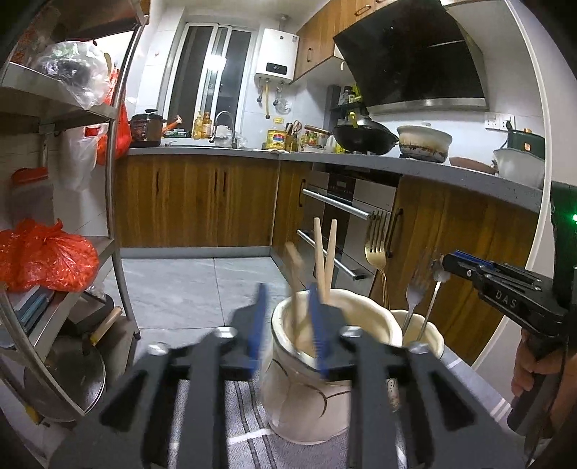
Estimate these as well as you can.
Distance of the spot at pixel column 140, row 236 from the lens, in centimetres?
131.8 cm
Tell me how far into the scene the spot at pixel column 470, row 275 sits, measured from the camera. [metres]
0.144 m
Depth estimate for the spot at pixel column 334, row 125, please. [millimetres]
1728 mm
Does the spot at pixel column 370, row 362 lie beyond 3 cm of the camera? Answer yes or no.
Yes
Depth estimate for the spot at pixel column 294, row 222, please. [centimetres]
128.5 cm
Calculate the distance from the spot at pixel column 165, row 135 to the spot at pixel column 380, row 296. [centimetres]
202.3 cm
